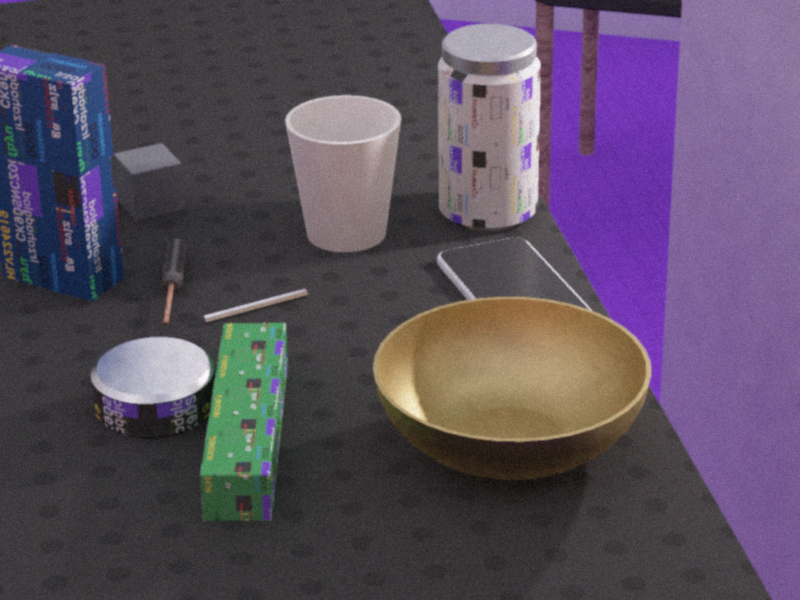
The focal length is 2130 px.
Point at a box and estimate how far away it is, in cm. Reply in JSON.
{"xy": [57, 174], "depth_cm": 157.6}
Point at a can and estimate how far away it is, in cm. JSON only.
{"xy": [153, 387], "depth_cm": 144.4}
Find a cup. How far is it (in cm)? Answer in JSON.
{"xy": [344, 170], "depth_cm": 163.6}
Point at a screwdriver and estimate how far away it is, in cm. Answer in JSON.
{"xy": [173, 271], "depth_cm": 162.6}
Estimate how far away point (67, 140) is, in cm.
155.6
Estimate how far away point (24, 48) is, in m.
1.589
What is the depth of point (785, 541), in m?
2.176
